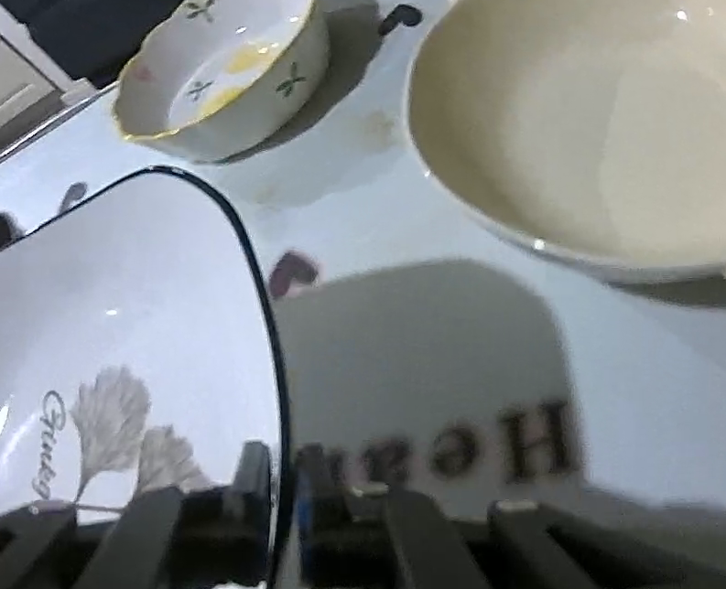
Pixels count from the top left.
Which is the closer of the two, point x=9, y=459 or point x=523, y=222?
point x=9, y=459
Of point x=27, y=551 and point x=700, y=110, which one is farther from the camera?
point x=700, y=110
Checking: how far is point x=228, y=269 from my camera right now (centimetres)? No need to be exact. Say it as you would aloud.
seventeen centimetres
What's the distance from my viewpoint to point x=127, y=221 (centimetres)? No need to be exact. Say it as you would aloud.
nineteen centimetres
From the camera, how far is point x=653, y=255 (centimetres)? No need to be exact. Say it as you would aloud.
twenty-four centimetres
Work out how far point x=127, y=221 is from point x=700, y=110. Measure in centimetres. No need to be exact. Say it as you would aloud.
twenty-three centimetres
